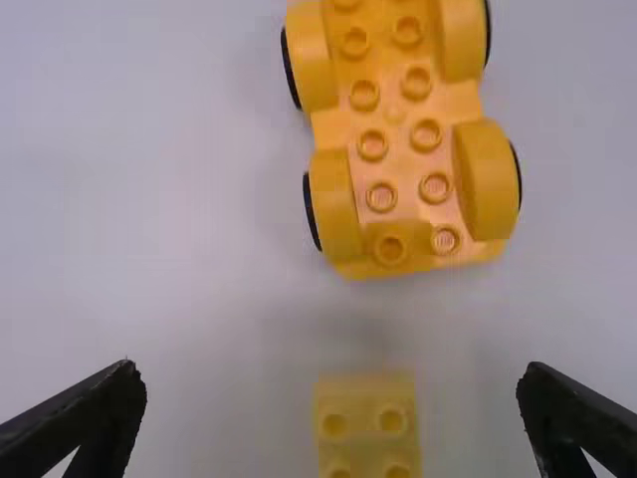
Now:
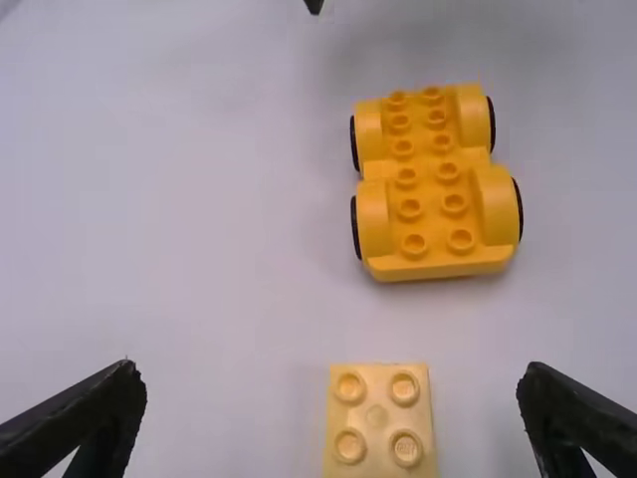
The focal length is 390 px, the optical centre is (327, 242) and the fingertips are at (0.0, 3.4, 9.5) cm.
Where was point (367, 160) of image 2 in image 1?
[315, 110]
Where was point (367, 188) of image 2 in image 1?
[322, 166]
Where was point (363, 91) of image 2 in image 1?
out of view
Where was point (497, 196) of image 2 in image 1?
[491, 177]
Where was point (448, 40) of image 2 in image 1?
out of view
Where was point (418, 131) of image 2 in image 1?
[383, 59]
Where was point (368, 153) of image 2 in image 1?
[315, 100]
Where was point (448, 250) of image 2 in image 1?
[430, 251]
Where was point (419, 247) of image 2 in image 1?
[396, 254]
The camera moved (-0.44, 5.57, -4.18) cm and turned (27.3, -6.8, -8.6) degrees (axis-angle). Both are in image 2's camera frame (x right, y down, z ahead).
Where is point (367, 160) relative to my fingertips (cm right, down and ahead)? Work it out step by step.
Same point in image 1: (315, 110)
Lens distortion: small
With the camera's turn undone = (315, 110) rotated by (-27.3, 6.8, 8.6) degrees = (367, 304)
Shift in y = 304 - 160 = 144 px
Pixels from centre = 304 - 242 = 62 px
Depth = (focal length · move down - pixels from centre · move ahead) / shift = (390 · 5.57 - 62 · (-4.18)) / 144 = (2172.3 - (-259.16)) / 144 = 2431.46 / 144 = 16.9 cm
Right of the camera = (x - centre x) · depth / focal length = (367 - 327) · 16.9 / 390 = 1.7 cm
Down from the camera = (y - centre y) · depth / focal length = (160 - 242) · 16.9 / 390 = -3.6 cm
Offset = (right, down, depth) - fingertips = (1.7, -3.6, 16.9) - (0.0, 3.4, 9.5) = (1.7, -7.0, 7.4) cm
Between the fingers? no
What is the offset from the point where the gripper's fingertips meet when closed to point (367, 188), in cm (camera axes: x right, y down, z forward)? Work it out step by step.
Same point in image 1: (322, 166)
Lens distortion: small
With the camera's turn undone = (322, 166) rotated by (-27.3, 6.8, 8.6) degrees = (367, 359)
Shift in y = 359 - 188 = 171 px
Pixels from centre = 359 - 242 = 117 px
Depth = (focal length · move down - pixels from centre · move ahead) / shift = (390 · 5.57 - 117 · (-4.18)) / 171 = (2172.3 - (-489.06)) / 171 = 2661.36 / 171 = 15.6 cm
Right of the camera = (x - centre x) · depth / focal length = (367 - 327) · 15.6 / 390 = 1.6 cm
Down from the camera = (y - centre y) · depth / focal length = (188 - 242) · 15.6 / 390 = -2.2 cm
Offset = (right, down, depth) - fingertips = (1.6, -2.2, 15.6) - (0.0, 3.4, 9.5) = (1.6, -5.6, 6.1) cm
Between the fingers? no
